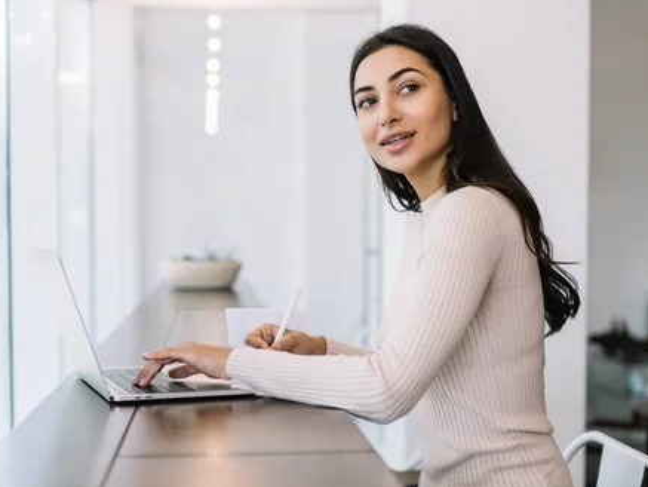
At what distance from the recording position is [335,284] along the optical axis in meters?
4.90

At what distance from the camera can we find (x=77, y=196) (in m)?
4.23

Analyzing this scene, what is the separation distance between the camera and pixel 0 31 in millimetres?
2801

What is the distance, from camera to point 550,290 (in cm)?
156

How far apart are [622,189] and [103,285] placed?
3.10 meters

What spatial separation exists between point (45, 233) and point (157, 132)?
66.9 inches

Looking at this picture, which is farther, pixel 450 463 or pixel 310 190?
pixel 310 190

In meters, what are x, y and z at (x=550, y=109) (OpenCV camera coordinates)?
(0.84, -0.50, 3.62)

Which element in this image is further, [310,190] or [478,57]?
[310,190]

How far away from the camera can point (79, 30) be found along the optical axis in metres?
4.40

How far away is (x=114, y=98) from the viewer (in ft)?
15.7

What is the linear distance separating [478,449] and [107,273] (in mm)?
3627

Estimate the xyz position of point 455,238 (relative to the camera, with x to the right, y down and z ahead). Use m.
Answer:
(0.18, -0.01, 1.33)

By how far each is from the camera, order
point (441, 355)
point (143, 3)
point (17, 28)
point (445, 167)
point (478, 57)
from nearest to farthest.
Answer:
1. point (441, 355)
2. point (445, 167)
3. point (17, 28)
4. point (478, 57)
5. point (143, 3)

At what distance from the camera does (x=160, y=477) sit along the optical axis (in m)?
1.07

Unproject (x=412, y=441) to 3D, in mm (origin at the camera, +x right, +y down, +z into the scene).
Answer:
(350, 780, 3844)

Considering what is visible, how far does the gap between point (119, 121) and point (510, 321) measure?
145 inches

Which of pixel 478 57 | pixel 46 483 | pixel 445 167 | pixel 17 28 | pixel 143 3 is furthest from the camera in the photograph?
pixel 143 3

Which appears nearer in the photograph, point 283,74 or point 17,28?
point 17,28

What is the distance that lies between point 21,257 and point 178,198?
1.94 meters

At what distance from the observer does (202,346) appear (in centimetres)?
149

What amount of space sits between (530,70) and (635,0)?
261 cm

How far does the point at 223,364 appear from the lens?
4.74 ft
